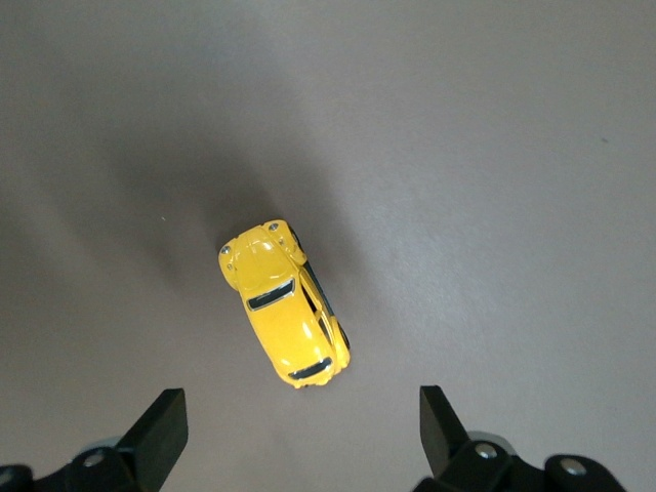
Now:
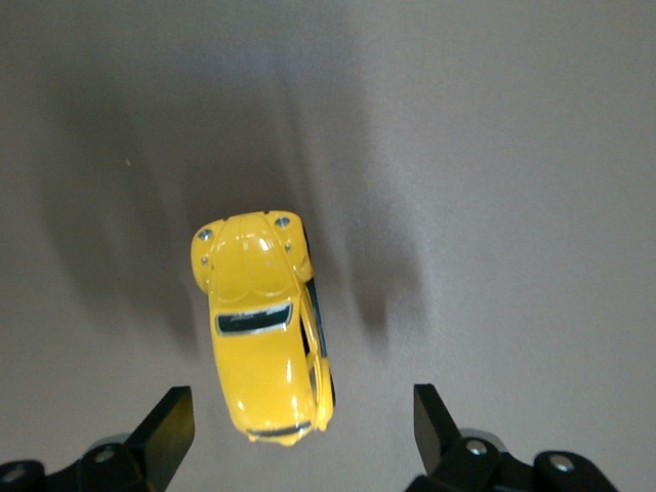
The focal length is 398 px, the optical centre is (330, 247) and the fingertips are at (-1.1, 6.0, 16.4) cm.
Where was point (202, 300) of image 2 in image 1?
[235, 297]
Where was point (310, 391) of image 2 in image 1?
[322, 334]
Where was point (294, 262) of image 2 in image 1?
[289, 251]
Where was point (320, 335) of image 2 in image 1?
[324, 302]
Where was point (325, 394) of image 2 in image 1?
[337, 338]
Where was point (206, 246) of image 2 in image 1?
[228, 257]
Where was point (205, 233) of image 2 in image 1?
[225, 249]
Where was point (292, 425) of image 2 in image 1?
[318, 362]
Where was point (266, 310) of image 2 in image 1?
[278, 287]
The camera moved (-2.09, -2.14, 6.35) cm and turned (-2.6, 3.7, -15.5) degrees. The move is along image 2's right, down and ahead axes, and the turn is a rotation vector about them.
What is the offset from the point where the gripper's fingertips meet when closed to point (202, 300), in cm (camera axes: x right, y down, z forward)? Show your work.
Same point in image 1: (235, 297)
Lens distortion: small
Corrected for the turn = (235, 297) rotated by (2.6, -3.7, 15.5) degrees = (200, 249)
Parallax in y = 249 − 300 = -51 px
Pixels from centre = 249 − 247 = 2 px
Depth = (focal length × move down − pixels from centre × move ahead) / parallax = (398 × (-2.14) − 2 × 6.35) / (-51) = (-851.72 − 12.7) / (-51) = -864.42 / (-51) = 16.9 cm
Right of the camera = (x − centre x) × depth / focal length = (202 − 330) × 16.9 / 398 = -5.4 cm
Down from the camera = (y − centre y) × depth / focal length = (300 − 247) × 16.9 / 398 = 2.3 cm
Offset = (right, down, depth) − fingertips = (-5.4, 2.3, 16.9) − (-1.1, 6.0, 16.4) = (-4.3, -3.7, 0.5) cm
Would closing now pinch that exact spot? no
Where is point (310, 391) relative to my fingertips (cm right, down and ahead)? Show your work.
Same point in image 1: (322, 334)
Lens distortion: small
Corrected for the turn = (322, 334) rotated by (2.6, -3.7, 15.5) degrees = (276, 307)
Parallax in y = 307 − 391 = -84 px
Pixels from centre = 307 − 247 = 60 px
Depth = (focal length × move down − pixels from centre × move ahead) / parallax = (398 × (-2.14) − 60 × 6.35) / (-84) = (-851.72 − 381) / (-84) = -1232.72 / (-84) = 14.7 cm
Right of the camera = (x − centre x) × depth / focal length = (310 − 330) × 14.7 / 398 = -0.7 cm
Down from the camera = (y − centre y) × depth / focal length = (391 − 247) × 14.7 / 398 = 5.3 cm
Offset = (right, down, depth) − fingertips = (-0.7, 5.3, 14.7) − (-1.1, 6.0, 16.4) = (0.4, -0.7, -1.7) cm
Would closing now pinch that exact spot? yes
